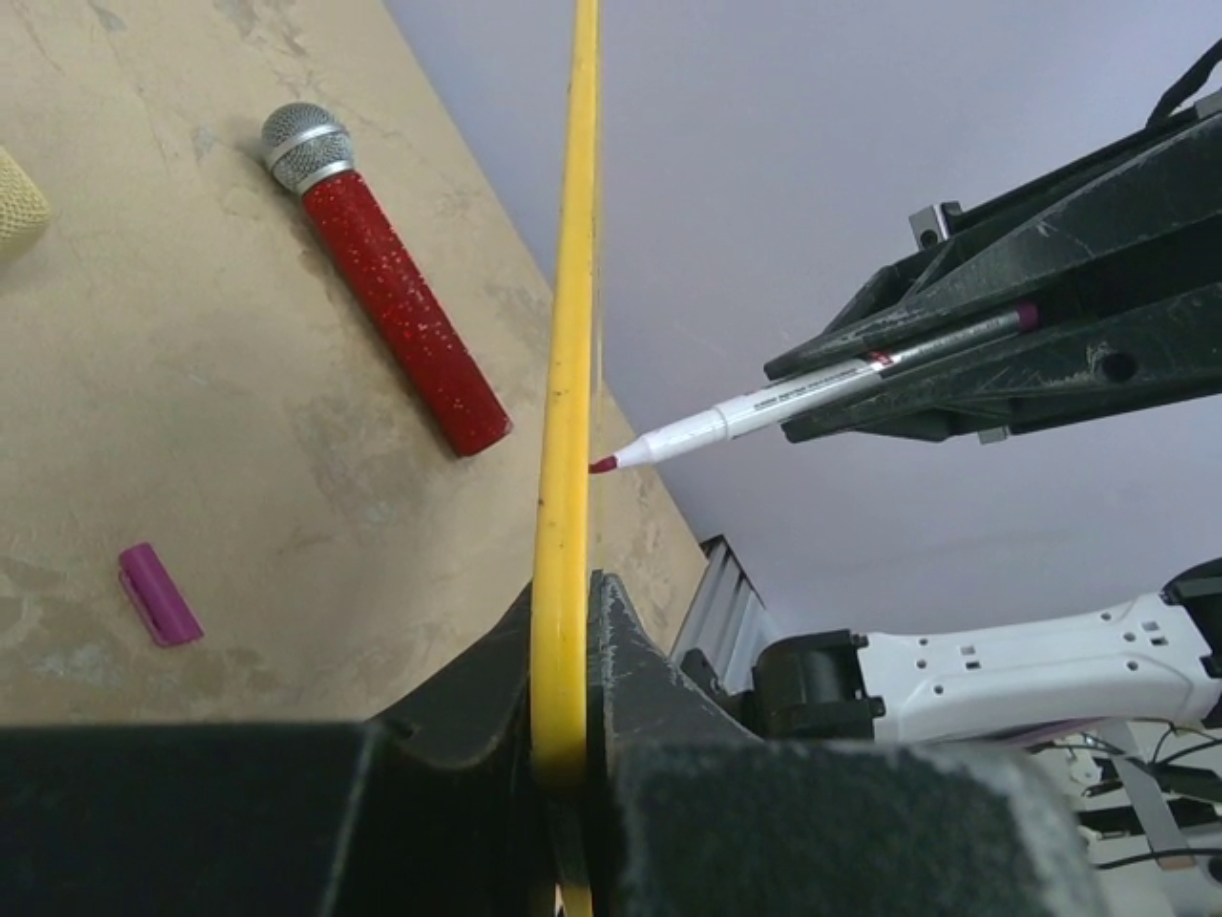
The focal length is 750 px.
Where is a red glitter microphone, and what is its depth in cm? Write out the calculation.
Location: (308, 144)
Edge pixels: (283, 108), (486, 447)
Span in the image = sqrt((486 - 283)^2 + (447 - 108)^2) = 395 px
Physical span: about 22.6 cm
Distance = focal length * physical span / span in the image = 750 * 22.6 / 395 = 42.9 cm
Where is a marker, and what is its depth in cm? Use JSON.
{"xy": [833, 383], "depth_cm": 19.3}
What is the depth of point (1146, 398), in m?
0.209
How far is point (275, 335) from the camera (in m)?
0.394
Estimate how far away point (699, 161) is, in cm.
68.1
